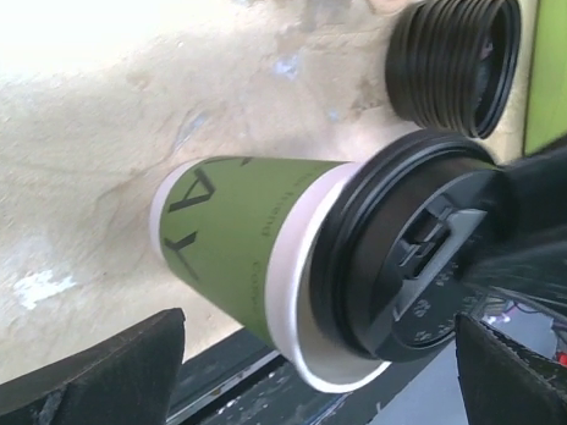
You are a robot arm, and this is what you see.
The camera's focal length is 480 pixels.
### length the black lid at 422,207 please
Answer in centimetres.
7.9

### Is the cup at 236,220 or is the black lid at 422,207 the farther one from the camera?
cup

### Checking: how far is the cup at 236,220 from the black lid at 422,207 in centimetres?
6.8

